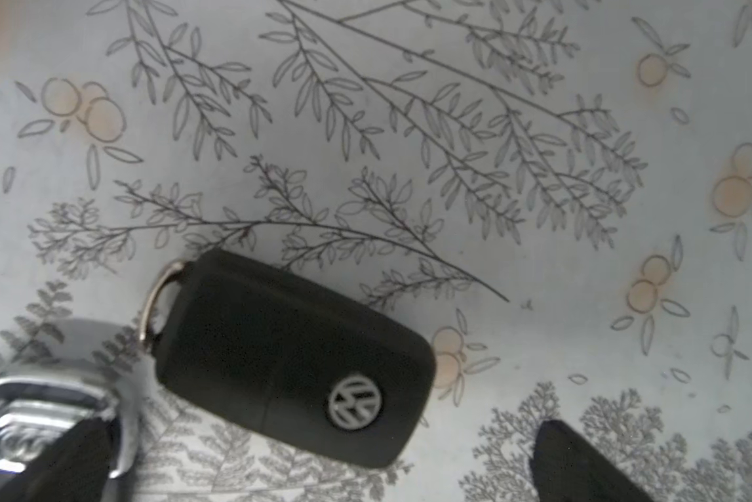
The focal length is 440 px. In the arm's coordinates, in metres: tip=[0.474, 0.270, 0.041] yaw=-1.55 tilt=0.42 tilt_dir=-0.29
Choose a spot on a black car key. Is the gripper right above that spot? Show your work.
Black car key: pixel (266, 347)
Going straight down, the gripper lands at: (317, 426)
Offset right in the image ≈ -0.012 m
Offset up in the image ≈ 0.018 m
Image right, in the arm's axes = (cos(yaw), sin(yaw)) = (cos(-1.55), sin(-1.55)) = (0.021, -1.000)
Image up, in the arm's axes = (-sin(yaw), cos(yaw)) = (1.000, 0.021)
Move = offset right * image right + offset up * image up = -0.012 * (0.021, -1.000) + 0.018 * (1.000, 0.021) = (0.018, 0.012) m
Goal = tip + move = (0.474, 0.270) + (0.018, 0.012) = (0.492, 0.282) m
Length of the move = sqrt(0.018^2 + 0.012^2) = 0.022 m
Lined up (within 0.02 m)? 0.022 >= 0.02, so no
